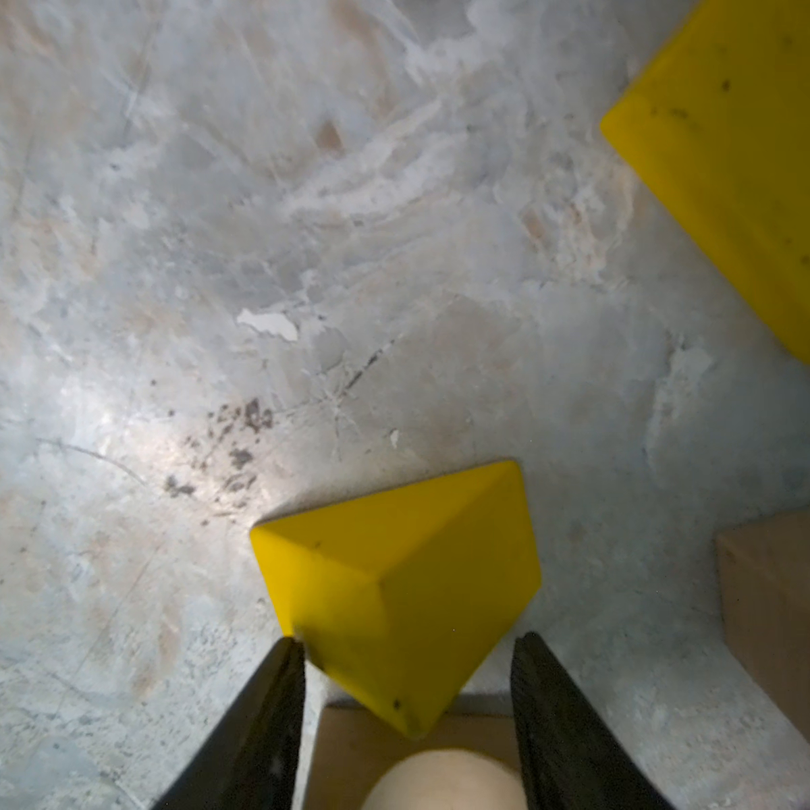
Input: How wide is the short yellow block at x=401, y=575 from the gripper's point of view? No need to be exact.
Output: 5 centimeters
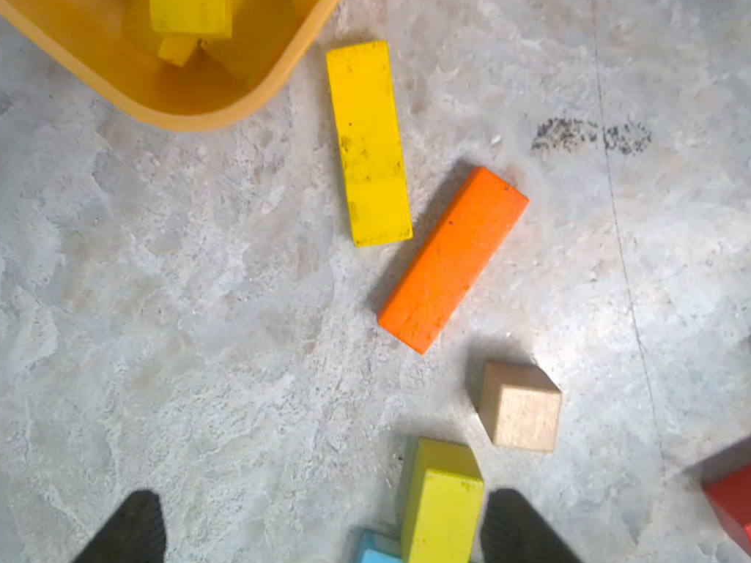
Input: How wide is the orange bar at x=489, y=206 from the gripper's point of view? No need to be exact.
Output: 3 centimeters
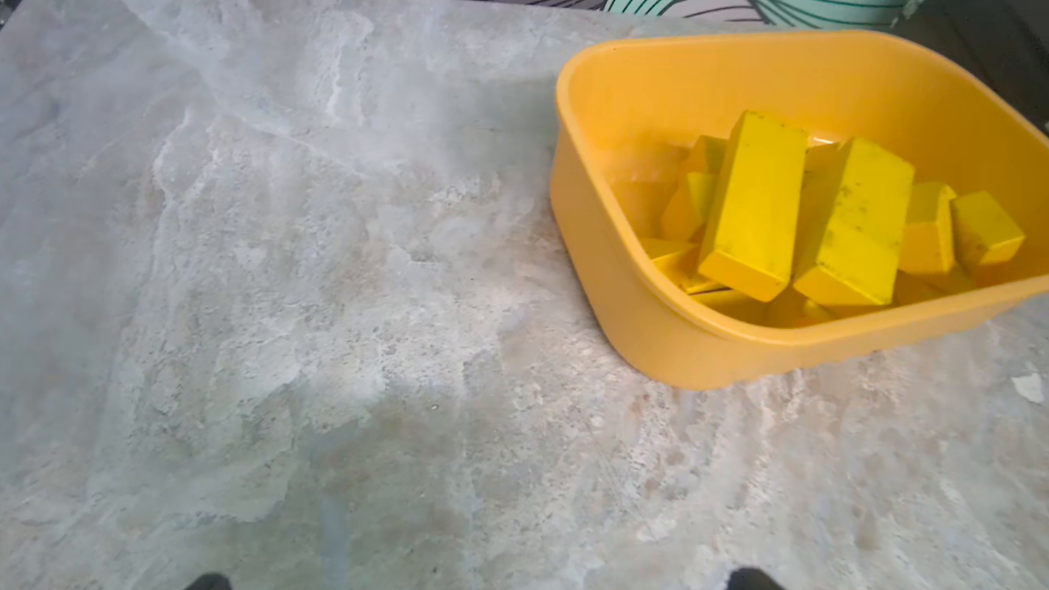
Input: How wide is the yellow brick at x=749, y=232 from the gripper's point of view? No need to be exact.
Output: 3 centimeters
